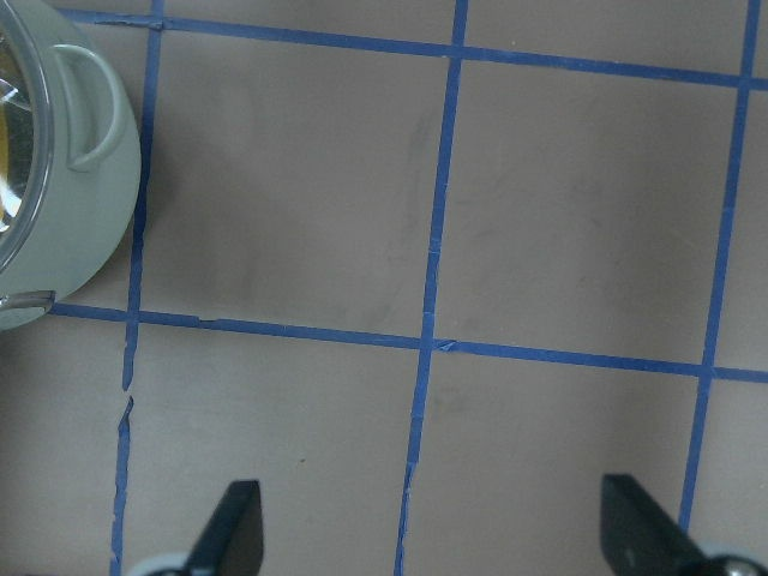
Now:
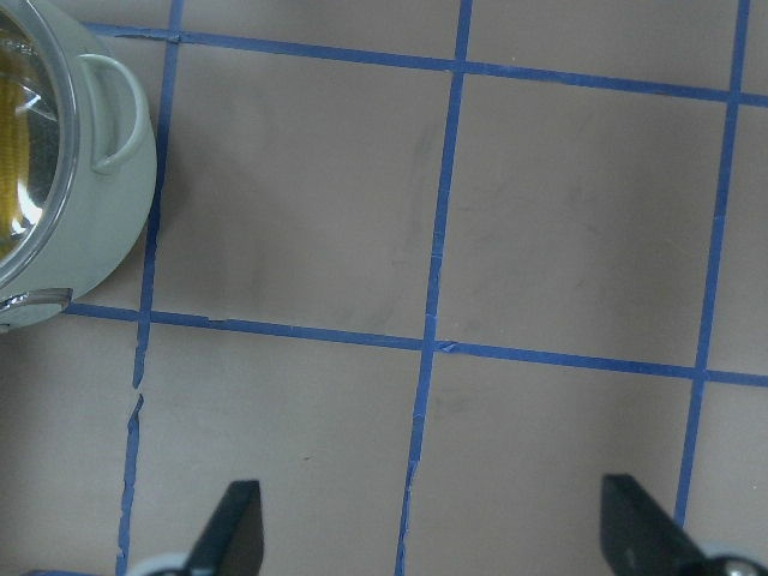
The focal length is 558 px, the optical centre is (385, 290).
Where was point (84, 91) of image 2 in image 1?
[58, 85]
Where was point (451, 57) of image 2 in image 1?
[448, 41]
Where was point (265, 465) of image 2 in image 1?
[260, 467]
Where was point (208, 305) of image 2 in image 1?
[198, 304]
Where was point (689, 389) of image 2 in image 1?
[695, 387]
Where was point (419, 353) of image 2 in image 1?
[417, 352]
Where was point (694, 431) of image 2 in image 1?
[700, 429]
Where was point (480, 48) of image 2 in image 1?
[479, 32]
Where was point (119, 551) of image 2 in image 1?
[113, 555]
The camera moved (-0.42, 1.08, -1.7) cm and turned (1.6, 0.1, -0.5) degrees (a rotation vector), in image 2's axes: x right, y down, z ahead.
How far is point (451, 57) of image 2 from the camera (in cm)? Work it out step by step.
Match in image 1: (448, 41)
Lens distortion: small
With the camera's turn undone = (448, 41) rotated by (-1.6, -0.1, 0.5) degrees = (448, 60)
Disparity in x = 448 - 451 = -3 px, too small to triangulate
Depth by eye ≈ 46.8 cm
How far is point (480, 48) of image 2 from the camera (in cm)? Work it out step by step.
Match in image 1: (479, 32)
Lens distortion: small
With the camera's turn undone = (479, 32) rotated by (-1.6, -0.1, 0.5) degrees = (479, 52)
Disparity in y = 52 - 48 = 4 px, too small to triangulate
Depth by eye ≈ 46.8 cm
